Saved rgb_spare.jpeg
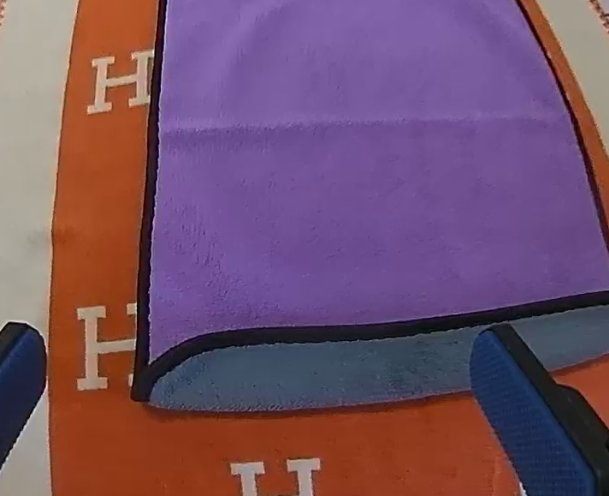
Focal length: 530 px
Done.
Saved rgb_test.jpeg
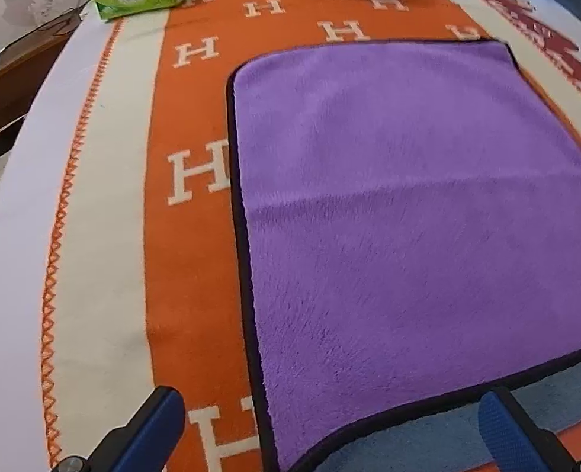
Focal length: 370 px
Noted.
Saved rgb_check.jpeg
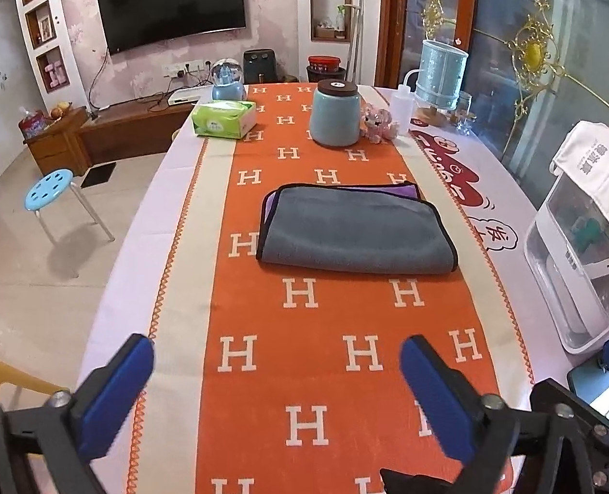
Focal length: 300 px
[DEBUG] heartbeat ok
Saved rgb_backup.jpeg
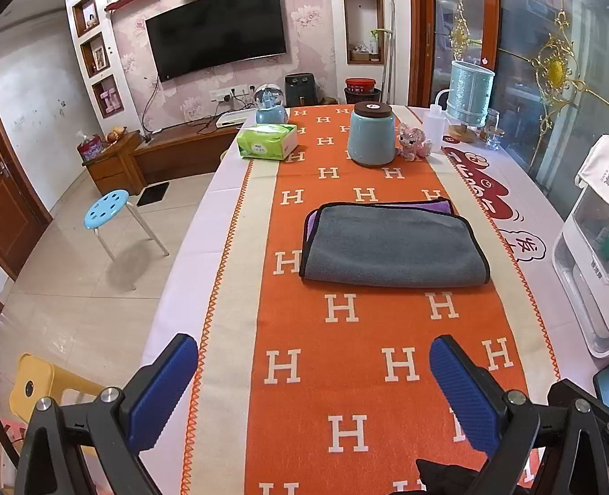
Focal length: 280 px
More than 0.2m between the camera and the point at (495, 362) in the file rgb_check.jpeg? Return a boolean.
True

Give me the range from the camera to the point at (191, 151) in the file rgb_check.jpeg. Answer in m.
0.631m.

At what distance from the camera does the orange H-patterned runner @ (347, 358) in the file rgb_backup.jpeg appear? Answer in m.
0.328m.

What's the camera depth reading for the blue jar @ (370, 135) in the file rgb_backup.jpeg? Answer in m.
0.571m.

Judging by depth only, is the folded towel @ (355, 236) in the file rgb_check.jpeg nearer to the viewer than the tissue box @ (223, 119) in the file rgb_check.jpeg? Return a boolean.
True

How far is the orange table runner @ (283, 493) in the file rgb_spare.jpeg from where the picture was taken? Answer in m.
0.251m.

